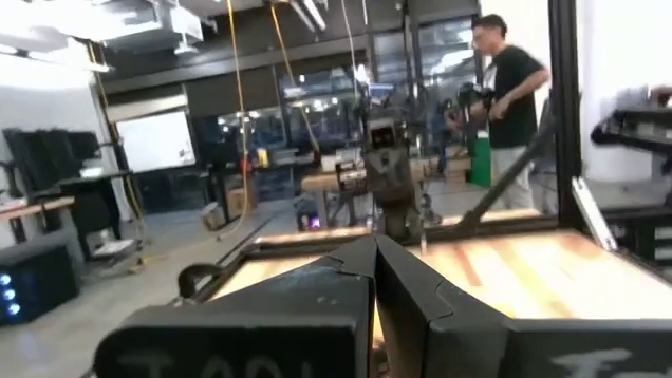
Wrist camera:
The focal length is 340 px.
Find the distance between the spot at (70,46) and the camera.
413.4 centimeters
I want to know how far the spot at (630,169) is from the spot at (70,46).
644.0 centimeters
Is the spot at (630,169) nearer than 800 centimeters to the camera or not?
yes
